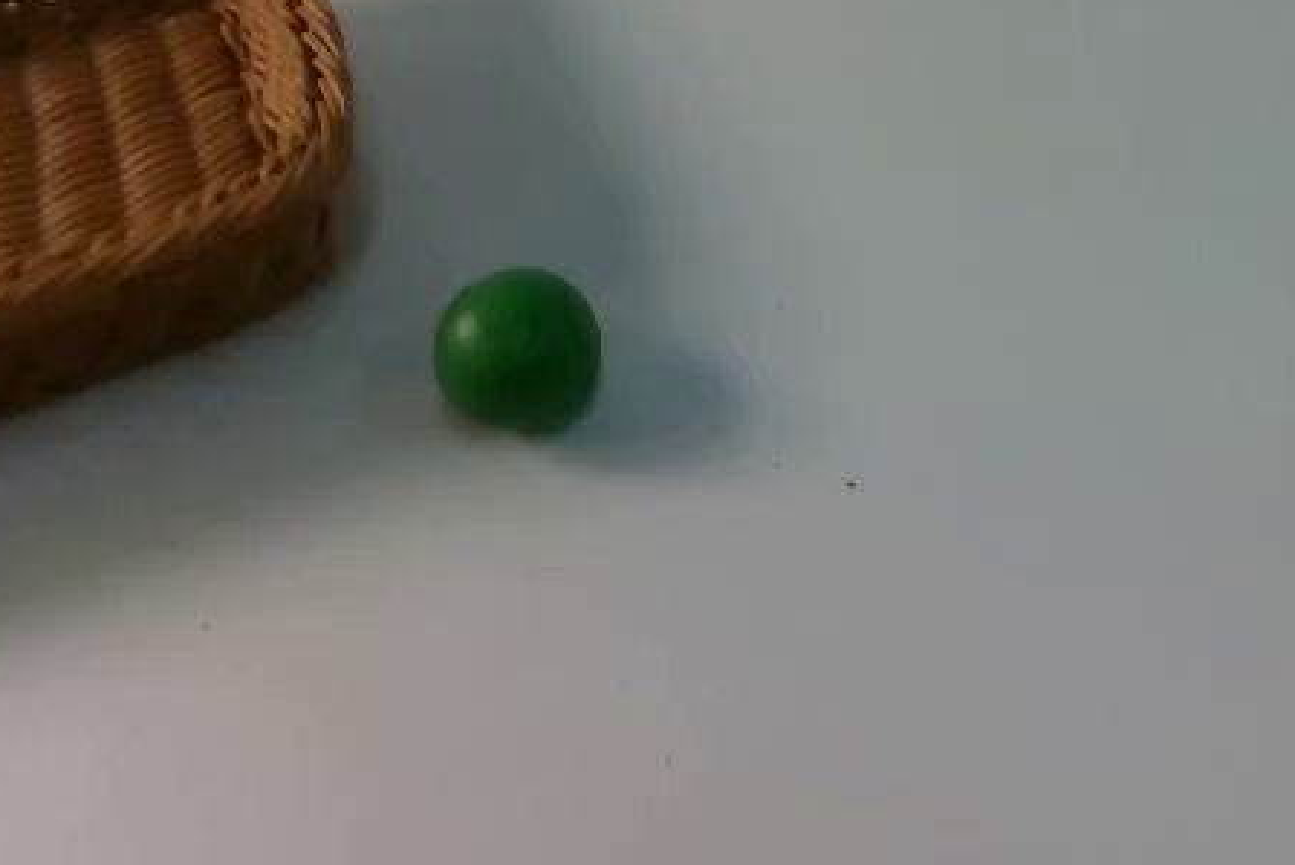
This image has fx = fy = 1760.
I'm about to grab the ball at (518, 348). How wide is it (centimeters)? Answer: Approximately 4.4 cm.
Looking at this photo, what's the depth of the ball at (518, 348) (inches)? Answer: Maybe 18.0 in.
